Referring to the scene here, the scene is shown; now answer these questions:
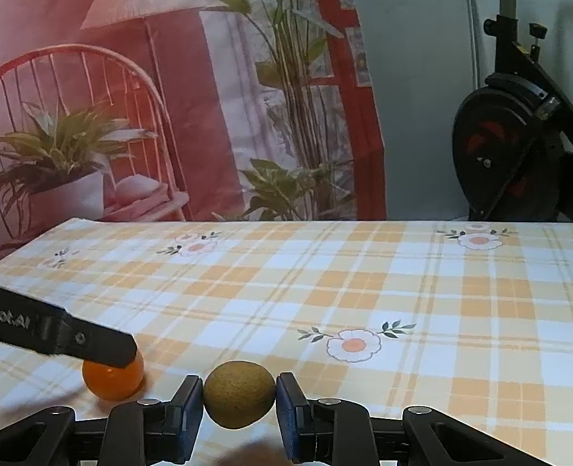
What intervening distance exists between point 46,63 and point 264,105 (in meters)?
0.43

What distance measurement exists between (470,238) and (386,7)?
1.20 metres

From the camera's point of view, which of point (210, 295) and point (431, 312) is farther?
point (210, 295)

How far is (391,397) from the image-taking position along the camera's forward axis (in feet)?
0.60

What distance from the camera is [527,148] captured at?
99.1 centimetres

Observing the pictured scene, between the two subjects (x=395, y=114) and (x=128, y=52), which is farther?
(x=395, y=114)

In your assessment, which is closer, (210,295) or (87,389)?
(87,389)

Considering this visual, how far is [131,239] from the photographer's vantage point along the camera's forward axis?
1.548 feet

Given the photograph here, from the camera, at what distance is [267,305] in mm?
282

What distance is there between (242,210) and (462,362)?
27.33 inches

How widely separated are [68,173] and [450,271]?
0.63 m

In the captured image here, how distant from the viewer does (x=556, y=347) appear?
184mm

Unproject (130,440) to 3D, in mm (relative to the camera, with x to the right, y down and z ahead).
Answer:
(-31, 41, 71)

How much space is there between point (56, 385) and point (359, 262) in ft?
0.78

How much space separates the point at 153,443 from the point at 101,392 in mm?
134

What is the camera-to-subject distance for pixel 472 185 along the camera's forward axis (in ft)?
4.21

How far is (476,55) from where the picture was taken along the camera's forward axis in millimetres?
1335

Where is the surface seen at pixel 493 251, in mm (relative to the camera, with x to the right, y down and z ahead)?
(163, 10, 295)

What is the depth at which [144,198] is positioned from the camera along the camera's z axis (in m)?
0.74

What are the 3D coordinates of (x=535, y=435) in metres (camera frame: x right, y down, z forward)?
(0.111, 0.082, 0.139)

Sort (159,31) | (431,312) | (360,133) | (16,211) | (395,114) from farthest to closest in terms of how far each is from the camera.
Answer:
(395,114) → (360,133) → (159,31) → (16,211) → (431,312)

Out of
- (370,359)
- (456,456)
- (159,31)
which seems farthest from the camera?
(159,31)

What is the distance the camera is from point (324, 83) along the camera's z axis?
87.3cm
